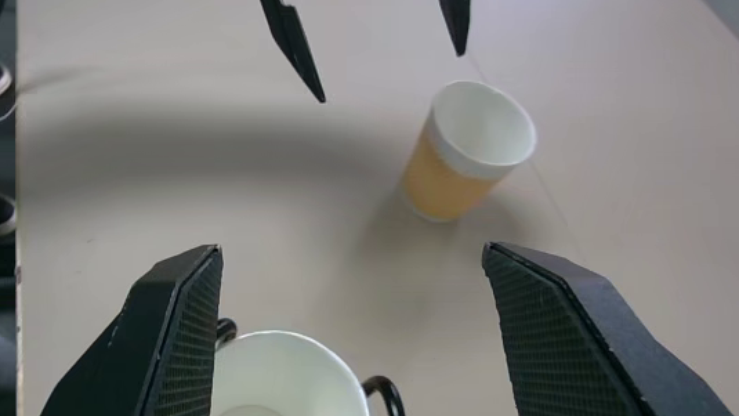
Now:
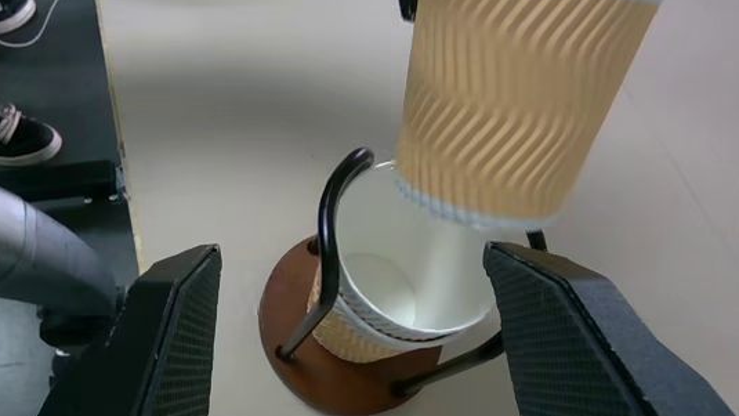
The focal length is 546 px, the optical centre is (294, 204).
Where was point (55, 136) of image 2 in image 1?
[15, 211]
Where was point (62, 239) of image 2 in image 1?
out of view
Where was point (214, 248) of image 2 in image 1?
on the gripper
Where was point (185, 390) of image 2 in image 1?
on the gripper
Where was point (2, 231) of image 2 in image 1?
out of view
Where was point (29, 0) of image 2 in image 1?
[5, 74]
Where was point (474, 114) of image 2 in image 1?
moved
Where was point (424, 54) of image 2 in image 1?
moved
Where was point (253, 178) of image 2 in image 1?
hidden
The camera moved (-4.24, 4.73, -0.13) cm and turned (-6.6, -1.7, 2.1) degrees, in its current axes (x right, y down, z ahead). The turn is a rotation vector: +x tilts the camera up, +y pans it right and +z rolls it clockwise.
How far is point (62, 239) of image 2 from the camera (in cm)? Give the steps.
Same point in image 1: out of view, so can't triangulate
Depth by eye: about 52.0 cm
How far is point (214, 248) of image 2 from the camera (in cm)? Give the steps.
Same point in image 1: it moves with the camera, so can't triangulate
Depth by eye: about 10.4 cm
